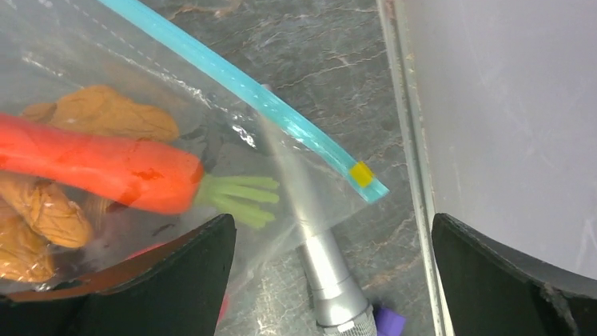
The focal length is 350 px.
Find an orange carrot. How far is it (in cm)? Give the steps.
Position in the image: (142, 174)
Edge pixels: (128, 205), (142, 141)
Size in the image = √((142 - 128)² + (205 - 141)²) = 66 px
Real size ≈ 3.7 cm
Depth = focal length · real size / size in the image = 350 · 3.7 / 66 = 19.6 cm
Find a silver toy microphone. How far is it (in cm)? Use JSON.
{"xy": [342, 307], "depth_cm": 27.6}
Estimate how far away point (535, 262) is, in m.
0.093
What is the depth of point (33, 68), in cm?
25.3
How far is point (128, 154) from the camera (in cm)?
18.9
